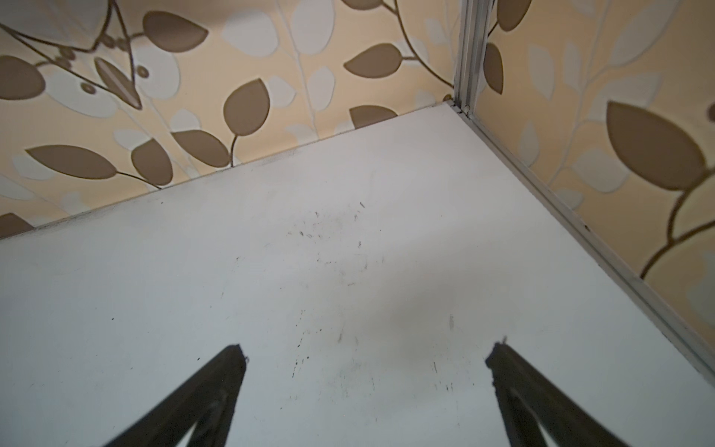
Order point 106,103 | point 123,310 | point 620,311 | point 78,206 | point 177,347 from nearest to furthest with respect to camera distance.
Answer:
point 620,311, point 177,347, point 123,310, point 106,103, point 78,206

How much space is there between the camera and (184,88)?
0.431m

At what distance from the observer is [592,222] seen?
1.128 ft

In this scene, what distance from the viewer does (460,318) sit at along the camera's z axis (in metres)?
0.260

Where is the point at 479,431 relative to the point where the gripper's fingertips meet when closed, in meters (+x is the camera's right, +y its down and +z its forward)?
(0.093, 0.115, 0.111)

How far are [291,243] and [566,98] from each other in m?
0.421

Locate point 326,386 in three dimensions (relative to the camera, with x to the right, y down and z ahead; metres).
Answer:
(-0.039, 0.155, 0.244)

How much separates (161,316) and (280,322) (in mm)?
171

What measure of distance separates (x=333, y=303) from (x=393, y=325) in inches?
2.91

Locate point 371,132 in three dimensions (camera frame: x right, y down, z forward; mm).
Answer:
(11, -156, 499)

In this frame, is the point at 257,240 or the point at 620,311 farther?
the point at 257,240

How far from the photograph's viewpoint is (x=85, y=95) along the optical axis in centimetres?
40.8

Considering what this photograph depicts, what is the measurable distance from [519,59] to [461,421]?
18.29 inches

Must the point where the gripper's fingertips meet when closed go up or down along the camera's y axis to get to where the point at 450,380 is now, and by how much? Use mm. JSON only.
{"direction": "down", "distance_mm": 90}

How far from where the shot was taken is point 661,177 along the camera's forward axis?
0.256 m

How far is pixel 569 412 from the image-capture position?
0.210 feet

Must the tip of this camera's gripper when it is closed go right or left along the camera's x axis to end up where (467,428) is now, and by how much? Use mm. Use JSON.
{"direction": "right", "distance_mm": 84}

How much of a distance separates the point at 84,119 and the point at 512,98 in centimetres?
73.7

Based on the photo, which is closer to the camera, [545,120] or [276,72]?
[545,120]

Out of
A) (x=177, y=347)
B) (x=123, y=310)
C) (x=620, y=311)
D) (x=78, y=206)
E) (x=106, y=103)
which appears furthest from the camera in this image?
(x=78, y=206)

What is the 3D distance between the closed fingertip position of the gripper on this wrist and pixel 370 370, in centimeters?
17.7

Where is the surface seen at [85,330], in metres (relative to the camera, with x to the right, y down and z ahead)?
(-0.375, 0.142, 0.334)

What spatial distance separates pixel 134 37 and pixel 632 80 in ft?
2.111

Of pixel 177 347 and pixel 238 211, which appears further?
pixel 238 211

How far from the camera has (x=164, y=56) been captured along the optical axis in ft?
1.298

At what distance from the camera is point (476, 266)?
29.2 centimetres

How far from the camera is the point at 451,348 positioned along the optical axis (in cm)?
24.5
